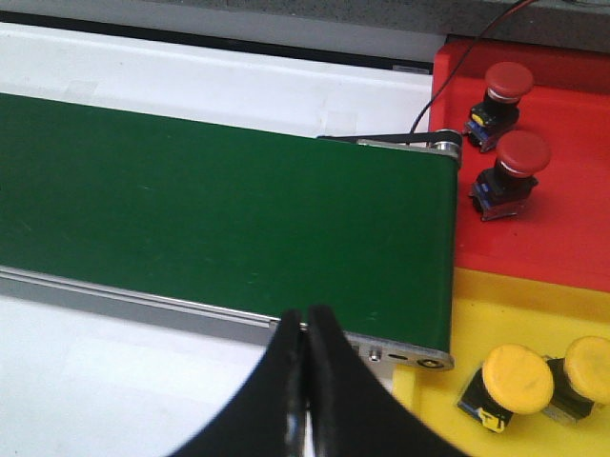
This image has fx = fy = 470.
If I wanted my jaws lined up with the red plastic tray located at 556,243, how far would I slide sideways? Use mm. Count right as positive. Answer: 204
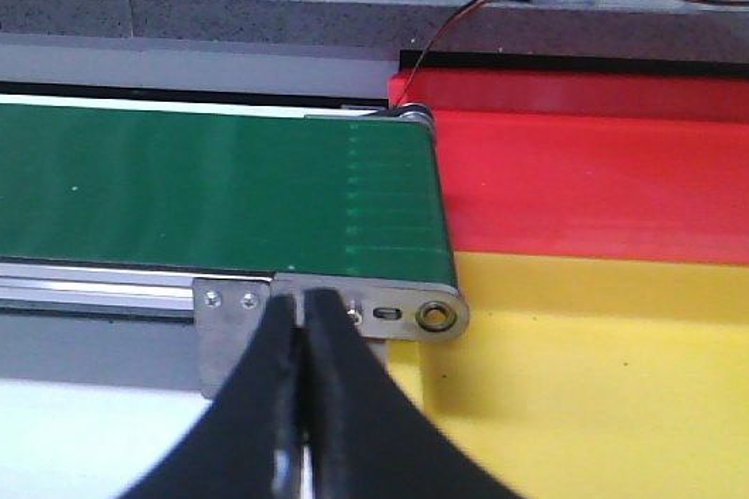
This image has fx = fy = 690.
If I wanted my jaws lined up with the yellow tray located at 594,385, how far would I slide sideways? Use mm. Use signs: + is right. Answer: 134
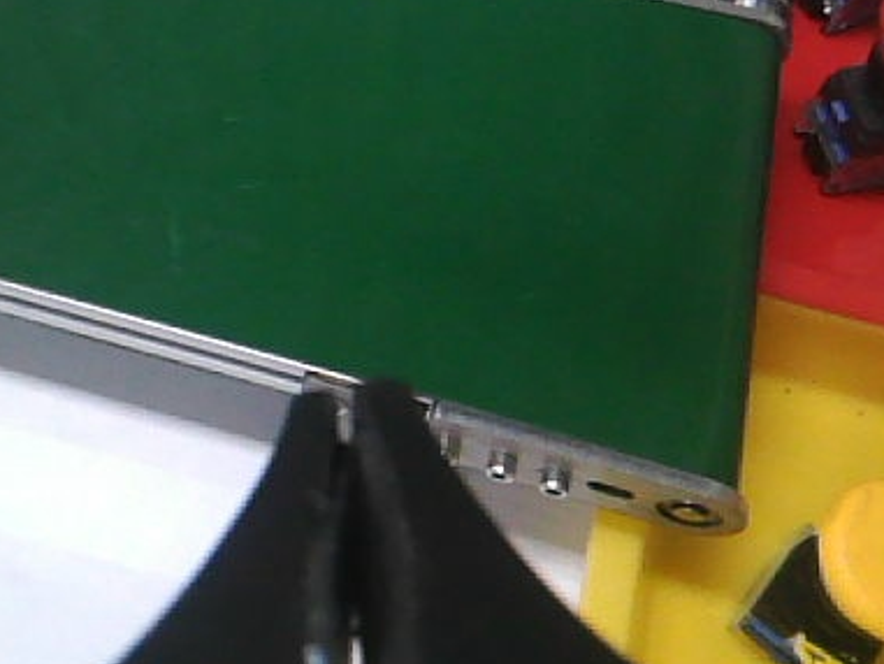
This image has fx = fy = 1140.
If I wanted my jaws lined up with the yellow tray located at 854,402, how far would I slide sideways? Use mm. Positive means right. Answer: 157
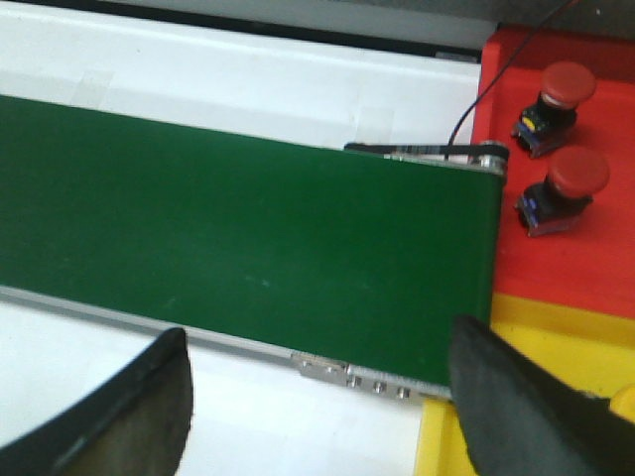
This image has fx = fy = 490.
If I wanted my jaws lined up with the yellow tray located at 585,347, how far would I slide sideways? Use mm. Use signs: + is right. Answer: 184
